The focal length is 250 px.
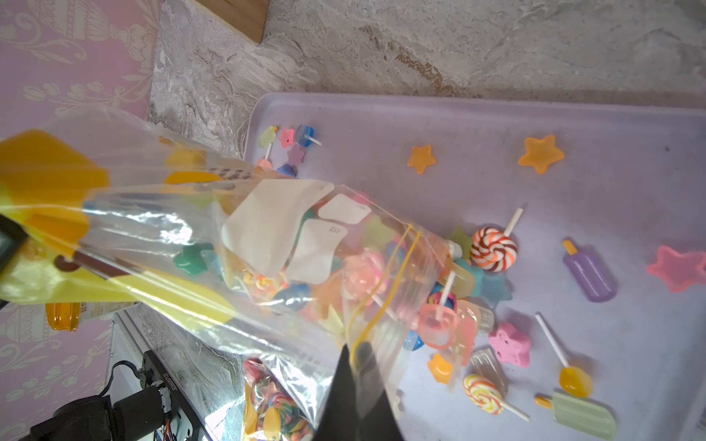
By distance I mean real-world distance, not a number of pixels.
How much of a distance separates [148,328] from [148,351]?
3.9cm

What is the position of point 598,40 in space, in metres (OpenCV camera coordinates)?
(0.145, -0.097, 0.146)

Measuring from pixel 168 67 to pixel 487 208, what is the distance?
57.3 centimetres

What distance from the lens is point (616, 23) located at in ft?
0.466

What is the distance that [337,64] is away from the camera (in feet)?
0.815

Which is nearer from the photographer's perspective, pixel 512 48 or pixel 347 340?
pixel 347 340

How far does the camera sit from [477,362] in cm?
17.3

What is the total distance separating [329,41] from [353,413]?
0.288 metres

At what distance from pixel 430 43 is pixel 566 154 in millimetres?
126

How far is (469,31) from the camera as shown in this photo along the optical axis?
0.603 ft

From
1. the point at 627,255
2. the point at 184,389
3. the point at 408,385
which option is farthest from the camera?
the point at 184,389

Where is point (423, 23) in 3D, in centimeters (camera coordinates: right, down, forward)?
(5.7, -14.7, 20.3)

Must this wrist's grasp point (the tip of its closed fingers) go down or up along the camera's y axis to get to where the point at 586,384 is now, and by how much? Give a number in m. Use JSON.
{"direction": "down", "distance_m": 0.039}

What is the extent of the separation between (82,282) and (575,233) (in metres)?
0.243

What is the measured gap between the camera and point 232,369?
0.336 m

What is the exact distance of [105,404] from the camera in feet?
1.208

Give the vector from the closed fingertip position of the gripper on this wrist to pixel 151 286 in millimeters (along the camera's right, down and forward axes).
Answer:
(-78, -25, -1)

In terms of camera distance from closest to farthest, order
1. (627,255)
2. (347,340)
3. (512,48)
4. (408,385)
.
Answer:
(347,340) → (627,255) → (512,48) → (408,385)

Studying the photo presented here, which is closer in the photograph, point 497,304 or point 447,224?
point 497,304

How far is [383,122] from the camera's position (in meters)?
0.215

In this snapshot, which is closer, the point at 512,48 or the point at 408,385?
the point at 512,48

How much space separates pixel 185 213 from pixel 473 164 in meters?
0.176

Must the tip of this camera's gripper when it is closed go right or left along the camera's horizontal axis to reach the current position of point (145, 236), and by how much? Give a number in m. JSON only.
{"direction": "left", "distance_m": 0.082}

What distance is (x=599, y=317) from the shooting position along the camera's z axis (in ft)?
0.458

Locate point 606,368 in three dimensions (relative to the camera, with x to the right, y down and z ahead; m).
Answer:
(0.141, 0.079, 0.138)

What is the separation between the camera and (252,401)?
251mm

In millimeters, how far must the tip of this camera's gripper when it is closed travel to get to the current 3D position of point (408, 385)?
137
